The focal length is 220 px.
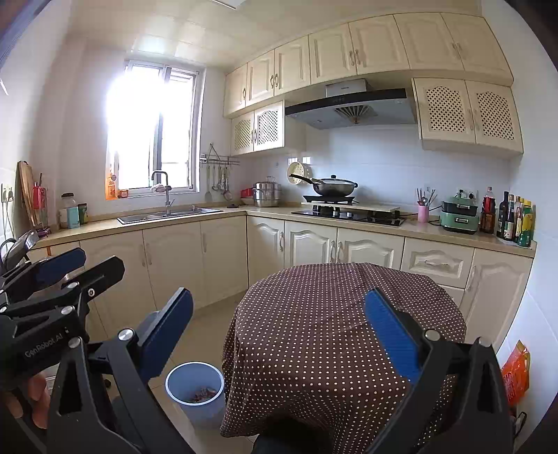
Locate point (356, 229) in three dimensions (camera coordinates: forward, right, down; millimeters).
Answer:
(1169, 445, 7)

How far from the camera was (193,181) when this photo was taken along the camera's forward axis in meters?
2.04

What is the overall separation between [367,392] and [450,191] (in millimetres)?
1528

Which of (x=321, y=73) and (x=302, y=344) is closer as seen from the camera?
(x=302, y=344)

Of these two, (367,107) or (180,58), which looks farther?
(180,58)

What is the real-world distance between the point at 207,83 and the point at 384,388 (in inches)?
102.33

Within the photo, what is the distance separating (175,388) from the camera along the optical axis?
652mm

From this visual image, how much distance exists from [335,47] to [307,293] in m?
1.65

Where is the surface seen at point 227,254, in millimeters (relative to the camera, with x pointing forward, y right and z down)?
(1675, -398, 207)

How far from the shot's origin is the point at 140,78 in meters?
1.39

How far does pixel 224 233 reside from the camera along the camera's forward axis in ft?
5.33

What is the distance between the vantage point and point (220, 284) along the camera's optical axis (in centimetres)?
164.8

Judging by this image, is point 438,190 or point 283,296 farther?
point 438,190

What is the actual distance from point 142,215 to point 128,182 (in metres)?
0.39

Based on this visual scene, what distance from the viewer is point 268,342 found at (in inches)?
13.90

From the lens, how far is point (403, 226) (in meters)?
1.07

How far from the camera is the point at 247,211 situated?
69.05 inches

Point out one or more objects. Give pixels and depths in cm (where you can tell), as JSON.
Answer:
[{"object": "light-blue trash bin", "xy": [195, 388], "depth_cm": 74.3}, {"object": "orange bag", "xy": [515, 374]}, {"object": "counter", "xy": [435, 230], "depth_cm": 95.5}, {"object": "brown polka-dot cloth", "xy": [314, 314], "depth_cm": 44.6}]
